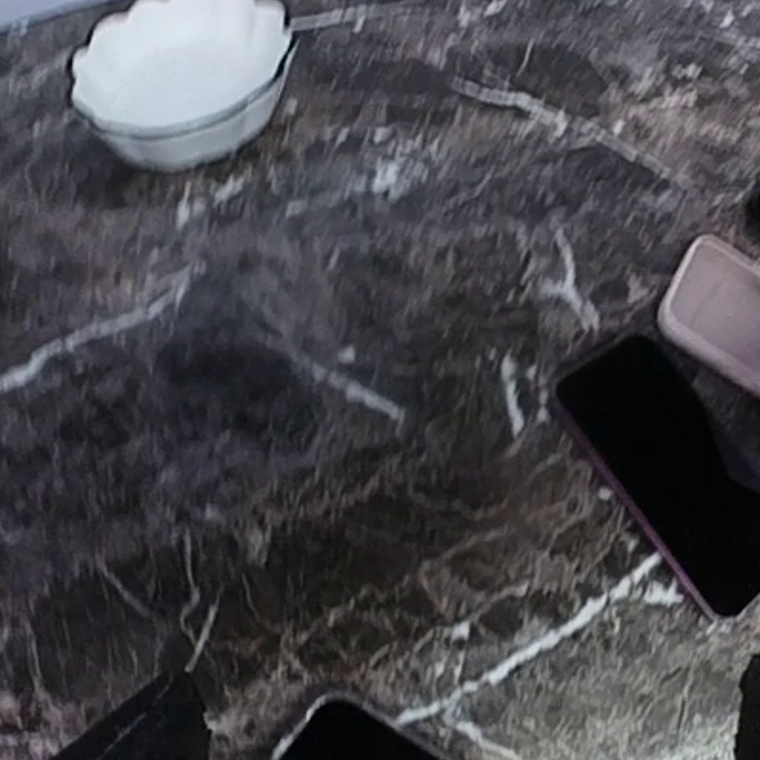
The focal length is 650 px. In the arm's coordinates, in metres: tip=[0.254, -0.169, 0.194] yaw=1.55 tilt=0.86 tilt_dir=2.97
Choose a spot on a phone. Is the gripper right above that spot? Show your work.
Phone: at (726, 536)
Spot straight below the gripper: (398, 675)
Error right in the image ≈ 0.158 m
Error up in the image ≈ 0.058 m
Image right, in the arm's axes = (cos(yaw), sin(yaw)) = (cos(1.55), sin(1.55)) = (0.021, 1.000)
Image up, in the arm's axes = (-sin(yaw), cos(yaw)) = (-1.000, 0.021)
Move = error right · image right + error up · image up = 0.158 · (0.021, 1.000) + 0.058 · (-1.000, 0.021) = (-0.055, 0.159) m
New position = tip + move = (0.254, -0.169) + (-0.055, 0.159) = (0.199, -0.010) m
Length of the move = √((-0.055)² + 0.159²) = 0.168 m
Lined up (within 0.02 m)? 0.168 ≥ 0.02, so no
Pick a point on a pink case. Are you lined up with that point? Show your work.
Pink case: at (730, 313)
Spot straight below the gripper: (398, 675)
Error right in the image ≈ 0.182 m
Error up in the image ≈ 0.185 m
Image right, in the arm's axes = (cos(yaw), sin(yaw)) = (cos(1.55), sin(1.55)) = (0.021, 1.000)
Image up, in the arm's axes = (-sin(yaw), cos(yaw)) = (-1.000, 0.021)
Move = error right · image right + error up · image up = 0.182 · (0.021, 1.000) + 0.185 · (-1.000, 0.021) = (-0.181, 0.186) m
New position = tip + move = (0.254, -0.169) + (-0.181, 0.186) = (0.073, 0.017) m
Length of the move = √((-0.181)² + 0.186²) = 0.260 m
Lined up (within 0.02 m)? 0.260 ≥ 0.02, so no
